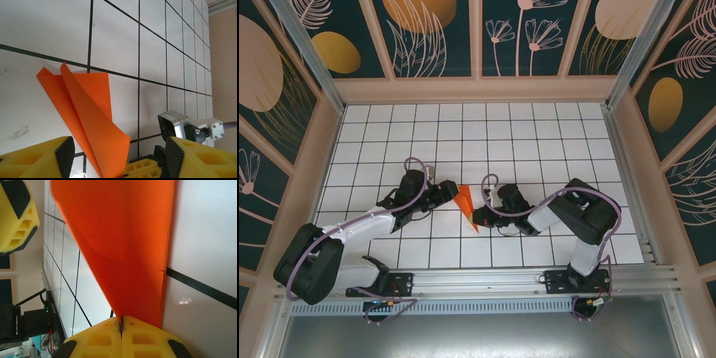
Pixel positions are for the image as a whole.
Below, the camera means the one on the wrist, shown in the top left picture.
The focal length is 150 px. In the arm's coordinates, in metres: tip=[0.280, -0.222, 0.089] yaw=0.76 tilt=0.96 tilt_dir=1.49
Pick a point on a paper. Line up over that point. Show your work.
Paper: at (92, 111)
Going straight down, the gripper lands at: (62, 129)
Error right in the picture: about 0.015 m
Error up in the picture: about 0.019 m
Picture right, in the arm's axes = (cos(yaw), sin(yaw)) = (cos(0.76), sin(0.76)) = (0.725, 0.689)
Picture up, in the arm's axes = (-sin(yaw), cos(yaw)) = (-0.689, 0.725)
Move = error right * picture right + error up * picture up = 0.015 * (0.725, 0.689) + 0.019 * (-0.689, 0.725) = (-0.002, 0.024) m
New position = tip + move = (0.280, -0.222) + (-0.002, 0.024) = (0.278, -0.198) m
Distance to move = sqrt((-0.002)^2 + 0.024^2) = 0.024 m
Lined up to begin with (within 0.02 m)? 0.024 >= 0.02, so no
